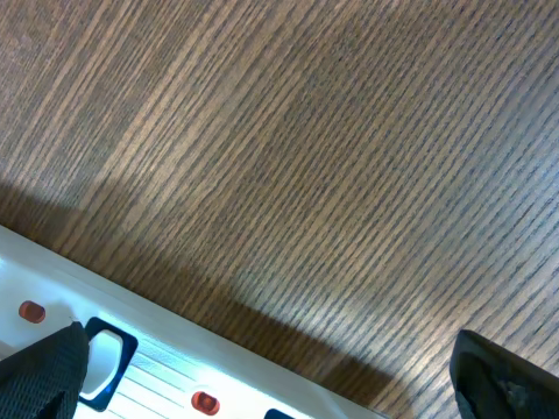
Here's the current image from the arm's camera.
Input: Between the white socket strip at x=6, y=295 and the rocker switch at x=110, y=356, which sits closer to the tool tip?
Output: The rocker switch.
